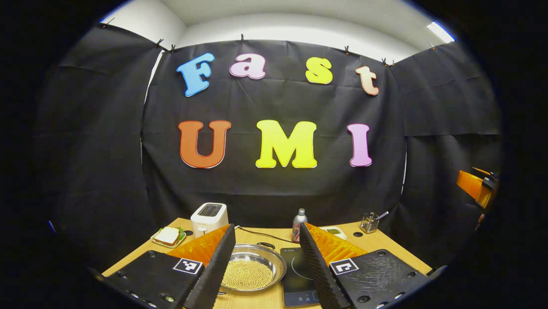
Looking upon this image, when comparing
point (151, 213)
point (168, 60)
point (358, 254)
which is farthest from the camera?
point (168, 60)

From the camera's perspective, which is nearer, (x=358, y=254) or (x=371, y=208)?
(x=358, y=254)

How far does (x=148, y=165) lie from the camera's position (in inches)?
28.35

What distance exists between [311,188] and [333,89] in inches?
28.09

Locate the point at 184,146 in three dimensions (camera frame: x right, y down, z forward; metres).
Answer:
(-0.502, -0.056, 0.790)

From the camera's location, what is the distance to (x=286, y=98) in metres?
0.884

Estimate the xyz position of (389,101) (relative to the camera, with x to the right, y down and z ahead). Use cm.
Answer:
(82.9, -43.8, 84.5)

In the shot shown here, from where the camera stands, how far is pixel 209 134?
82.5 cm

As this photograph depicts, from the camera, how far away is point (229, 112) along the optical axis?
33.48 inches

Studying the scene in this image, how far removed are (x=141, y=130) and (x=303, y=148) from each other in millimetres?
1010

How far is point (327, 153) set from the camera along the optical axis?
0.863m

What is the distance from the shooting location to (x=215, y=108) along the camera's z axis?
84.0 cm

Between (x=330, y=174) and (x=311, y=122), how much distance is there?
1.167 ft

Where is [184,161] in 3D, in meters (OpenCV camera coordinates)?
(-0.503, 0.042, 0.785)

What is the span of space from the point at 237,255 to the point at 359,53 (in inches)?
66.54

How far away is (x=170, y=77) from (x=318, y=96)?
1.013 meters

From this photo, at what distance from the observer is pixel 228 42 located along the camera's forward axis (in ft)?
2.862

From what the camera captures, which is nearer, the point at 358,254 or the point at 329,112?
the point at 358,254

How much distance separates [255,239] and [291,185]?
37.9 centimetres

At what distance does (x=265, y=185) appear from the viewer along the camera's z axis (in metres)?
0.843

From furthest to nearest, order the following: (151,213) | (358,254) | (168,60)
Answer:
(168,60), (151,213), (358,254)

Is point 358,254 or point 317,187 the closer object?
point 358,254

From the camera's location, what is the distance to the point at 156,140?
2.450ft
